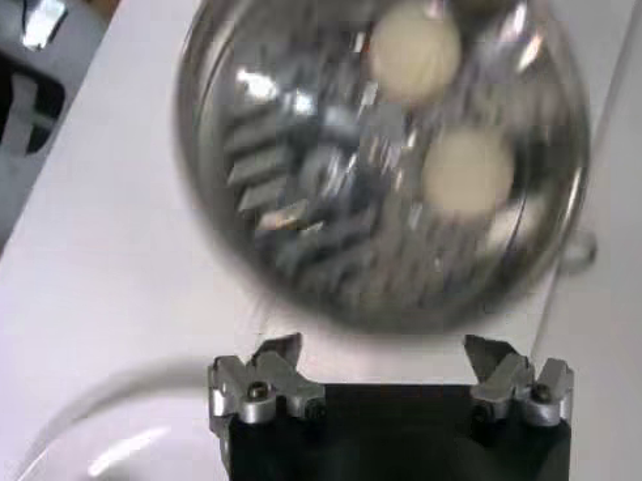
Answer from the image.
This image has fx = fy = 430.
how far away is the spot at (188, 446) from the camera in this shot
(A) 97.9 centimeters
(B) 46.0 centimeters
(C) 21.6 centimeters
B

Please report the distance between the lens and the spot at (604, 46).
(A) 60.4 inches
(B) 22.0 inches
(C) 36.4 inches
B

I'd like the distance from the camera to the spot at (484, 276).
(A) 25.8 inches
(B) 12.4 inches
B

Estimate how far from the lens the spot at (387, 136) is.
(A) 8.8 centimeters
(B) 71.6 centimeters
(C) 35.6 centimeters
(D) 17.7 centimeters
C

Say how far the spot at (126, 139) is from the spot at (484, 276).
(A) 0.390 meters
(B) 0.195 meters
A

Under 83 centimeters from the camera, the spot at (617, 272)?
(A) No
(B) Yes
B

